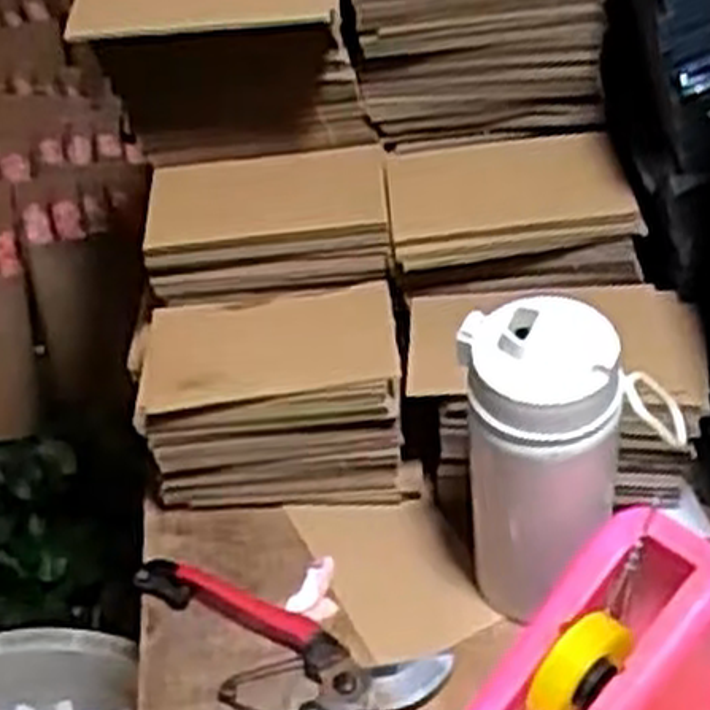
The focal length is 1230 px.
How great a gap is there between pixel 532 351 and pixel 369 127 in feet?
0.835

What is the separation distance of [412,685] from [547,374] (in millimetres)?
193

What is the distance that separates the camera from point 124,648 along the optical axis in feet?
3.958

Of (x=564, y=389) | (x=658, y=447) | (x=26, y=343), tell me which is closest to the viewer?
(x=564, y=389)

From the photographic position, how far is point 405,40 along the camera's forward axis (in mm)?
719

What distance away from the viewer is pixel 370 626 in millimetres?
745

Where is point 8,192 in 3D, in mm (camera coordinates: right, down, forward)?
(-420, -197, 1529)

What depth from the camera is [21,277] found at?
144.1 cm

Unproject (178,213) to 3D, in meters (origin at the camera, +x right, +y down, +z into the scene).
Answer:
(-0.117, -0.094, 0.831)

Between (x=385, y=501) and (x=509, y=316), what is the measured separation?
210 millimetres

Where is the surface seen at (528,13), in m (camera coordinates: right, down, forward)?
(0.099, -0.194, 0.702)

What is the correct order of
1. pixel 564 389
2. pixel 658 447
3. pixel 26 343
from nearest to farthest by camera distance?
1. pixel 564 389
2. pixel 658 447
3. pixel 26 343

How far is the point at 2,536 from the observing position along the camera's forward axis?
1.506 m

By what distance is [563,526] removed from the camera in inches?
27.98

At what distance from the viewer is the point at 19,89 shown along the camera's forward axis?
1.823 metres

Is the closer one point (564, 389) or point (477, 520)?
point (564, 389)

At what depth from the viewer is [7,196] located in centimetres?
152.6

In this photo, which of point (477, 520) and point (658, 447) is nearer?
point (658, 447)

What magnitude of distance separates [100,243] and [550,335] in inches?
37.55

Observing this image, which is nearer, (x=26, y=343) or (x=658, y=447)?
(x=658, y=447)

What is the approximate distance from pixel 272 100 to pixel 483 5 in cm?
14.7

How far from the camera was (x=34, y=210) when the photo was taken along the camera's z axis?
4.870 ft

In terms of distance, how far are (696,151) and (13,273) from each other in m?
0.981
